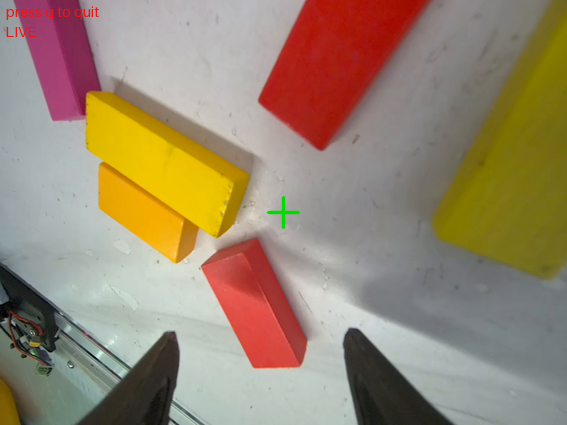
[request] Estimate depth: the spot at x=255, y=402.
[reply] 0.165 metres
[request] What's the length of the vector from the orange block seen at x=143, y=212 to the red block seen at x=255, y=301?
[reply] 0.072 metres
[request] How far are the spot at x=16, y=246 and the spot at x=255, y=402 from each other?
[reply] 0.288 metres
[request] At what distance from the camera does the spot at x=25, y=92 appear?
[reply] 0.144 metres
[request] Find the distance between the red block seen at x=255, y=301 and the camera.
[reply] 0.115 metres
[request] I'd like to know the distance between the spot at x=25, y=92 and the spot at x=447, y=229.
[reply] 0.249 metres
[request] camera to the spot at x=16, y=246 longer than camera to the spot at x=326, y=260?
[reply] yes
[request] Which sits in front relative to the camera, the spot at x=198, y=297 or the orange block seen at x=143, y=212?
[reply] the orange block seen at x=143, y=212
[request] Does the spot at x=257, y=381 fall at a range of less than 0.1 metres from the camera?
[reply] no
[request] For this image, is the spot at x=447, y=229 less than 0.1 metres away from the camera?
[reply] yes
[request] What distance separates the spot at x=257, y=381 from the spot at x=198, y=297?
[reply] 0.064 metres
